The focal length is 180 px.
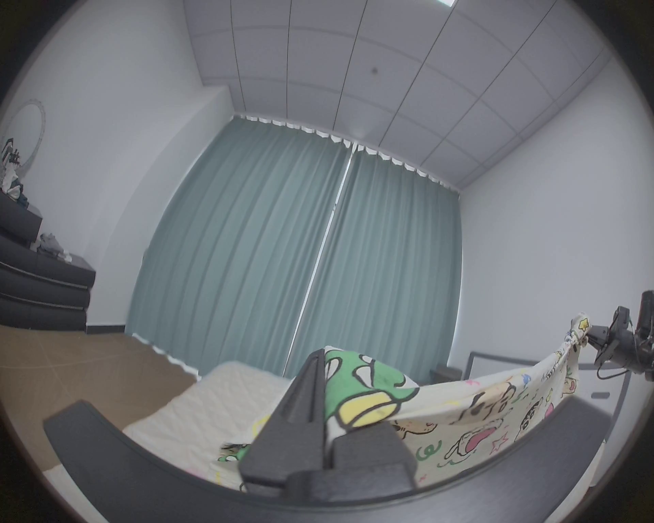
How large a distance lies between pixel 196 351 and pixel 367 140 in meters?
2.842

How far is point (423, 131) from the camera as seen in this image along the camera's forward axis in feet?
4.868

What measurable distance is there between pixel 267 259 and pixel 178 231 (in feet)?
3.204

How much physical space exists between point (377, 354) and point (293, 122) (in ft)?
8.992

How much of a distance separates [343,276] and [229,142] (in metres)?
2.031

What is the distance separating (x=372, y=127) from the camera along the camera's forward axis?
167.0 centimetres

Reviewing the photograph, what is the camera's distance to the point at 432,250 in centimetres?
173.9

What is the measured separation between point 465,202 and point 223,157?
120.47 inches

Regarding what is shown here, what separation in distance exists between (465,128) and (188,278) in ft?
10.046

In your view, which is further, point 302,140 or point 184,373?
point 302,140

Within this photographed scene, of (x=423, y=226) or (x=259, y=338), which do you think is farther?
(x=423, y=226)

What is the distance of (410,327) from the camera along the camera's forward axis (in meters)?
1.514

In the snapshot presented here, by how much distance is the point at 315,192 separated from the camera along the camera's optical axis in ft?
5.485

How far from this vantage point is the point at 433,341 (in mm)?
1523

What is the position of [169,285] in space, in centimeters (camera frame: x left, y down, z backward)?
(142.5, 21.7, -127.4)

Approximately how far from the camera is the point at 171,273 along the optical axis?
1299mm

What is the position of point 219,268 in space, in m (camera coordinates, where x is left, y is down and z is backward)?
(0.918, 0.058, -1.382)

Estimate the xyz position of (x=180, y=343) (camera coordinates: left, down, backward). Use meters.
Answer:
(1.263, 0.706, -1.171)

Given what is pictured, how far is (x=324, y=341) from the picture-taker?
4.501 ft

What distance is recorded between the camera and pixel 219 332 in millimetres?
1256

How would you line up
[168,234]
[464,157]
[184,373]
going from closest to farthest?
[184,373]
[168,234]
[464,157]

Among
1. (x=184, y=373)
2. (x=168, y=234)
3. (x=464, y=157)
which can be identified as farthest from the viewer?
(x=464, y=157)
